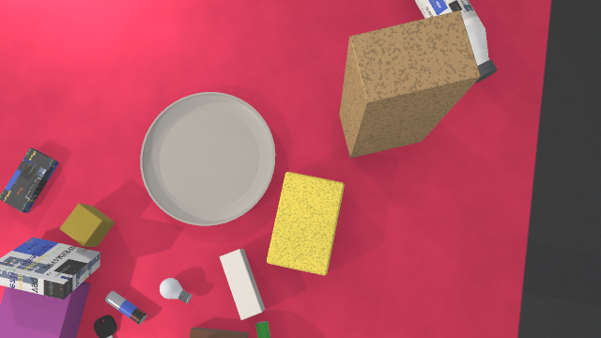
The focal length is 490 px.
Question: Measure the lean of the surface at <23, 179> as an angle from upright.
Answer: 90 deg

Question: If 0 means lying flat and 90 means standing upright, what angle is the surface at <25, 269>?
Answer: 61 deg

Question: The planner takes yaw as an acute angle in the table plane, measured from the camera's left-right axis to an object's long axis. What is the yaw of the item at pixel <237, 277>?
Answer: 69 deg

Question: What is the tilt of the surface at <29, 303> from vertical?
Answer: 90 deg

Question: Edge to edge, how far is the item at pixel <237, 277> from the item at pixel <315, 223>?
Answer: 1 inch

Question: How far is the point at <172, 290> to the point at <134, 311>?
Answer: 2 inches

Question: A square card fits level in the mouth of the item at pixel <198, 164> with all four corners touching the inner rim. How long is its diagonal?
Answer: 6 inches

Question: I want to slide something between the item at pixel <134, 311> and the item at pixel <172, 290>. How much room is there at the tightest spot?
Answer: 1 inch

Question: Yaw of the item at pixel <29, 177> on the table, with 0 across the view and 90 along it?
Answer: 62 deg

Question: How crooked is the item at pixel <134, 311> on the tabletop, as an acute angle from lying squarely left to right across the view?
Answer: 32 deg

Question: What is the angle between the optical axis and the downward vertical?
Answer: 10 deg

